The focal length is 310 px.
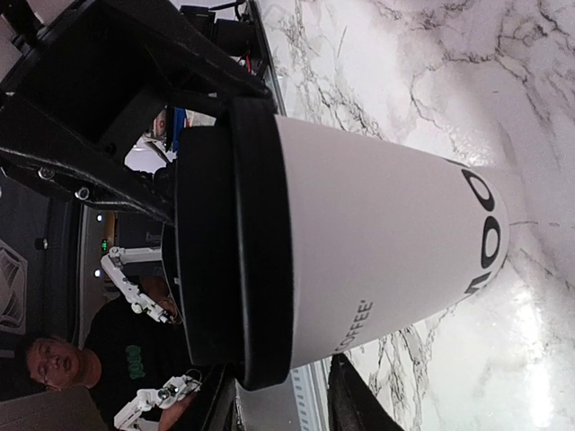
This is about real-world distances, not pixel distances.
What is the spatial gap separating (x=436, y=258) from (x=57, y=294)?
4.148 meters

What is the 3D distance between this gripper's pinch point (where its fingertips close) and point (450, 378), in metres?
0.101

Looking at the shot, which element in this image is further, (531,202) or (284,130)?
(531,202)

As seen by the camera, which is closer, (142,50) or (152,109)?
(142,50)

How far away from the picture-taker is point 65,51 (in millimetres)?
83

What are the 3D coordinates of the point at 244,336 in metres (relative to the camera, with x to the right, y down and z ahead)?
(-0.007, 0.024, 0.057)

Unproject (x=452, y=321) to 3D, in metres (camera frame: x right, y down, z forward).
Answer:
(0.087, 0.055, 0.134)

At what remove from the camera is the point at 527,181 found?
0.098 m

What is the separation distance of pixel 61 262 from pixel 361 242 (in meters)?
4.194

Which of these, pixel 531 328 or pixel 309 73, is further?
pixel 309 73

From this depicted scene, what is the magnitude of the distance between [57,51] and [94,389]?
1158 millimetres

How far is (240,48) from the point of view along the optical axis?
438 millimetres

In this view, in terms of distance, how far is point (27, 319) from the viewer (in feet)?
7.895

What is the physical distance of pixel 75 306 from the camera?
130.92 inches

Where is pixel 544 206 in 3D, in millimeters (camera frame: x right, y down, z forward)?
(104, -3, 91)

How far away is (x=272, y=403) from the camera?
0.400m

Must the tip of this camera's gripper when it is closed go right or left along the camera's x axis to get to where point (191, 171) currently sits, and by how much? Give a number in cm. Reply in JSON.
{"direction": "left", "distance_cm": 1.9}

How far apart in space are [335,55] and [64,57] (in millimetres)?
209

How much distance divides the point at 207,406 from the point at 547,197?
13.5 cm

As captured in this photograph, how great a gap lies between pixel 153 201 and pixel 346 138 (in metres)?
0.052

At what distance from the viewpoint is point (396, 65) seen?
0.169m

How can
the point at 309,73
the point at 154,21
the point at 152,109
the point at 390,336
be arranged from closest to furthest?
the point at 154,21 < the point at 152,109 < the point at 390,336 < the point at 309,73

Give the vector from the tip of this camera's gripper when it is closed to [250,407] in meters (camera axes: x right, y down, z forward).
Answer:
(-0.060, 0.329, 0.433)

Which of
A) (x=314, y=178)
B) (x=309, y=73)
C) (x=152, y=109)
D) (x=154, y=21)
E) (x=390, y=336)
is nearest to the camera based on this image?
(x=314, y=178)

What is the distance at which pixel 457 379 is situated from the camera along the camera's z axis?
0.411 ft

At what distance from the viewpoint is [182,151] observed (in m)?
0.062

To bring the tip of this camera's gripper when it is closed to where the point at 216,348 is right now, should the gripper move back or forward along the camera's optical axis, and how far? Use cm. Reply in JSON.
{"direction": "back", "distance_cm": 3.2}
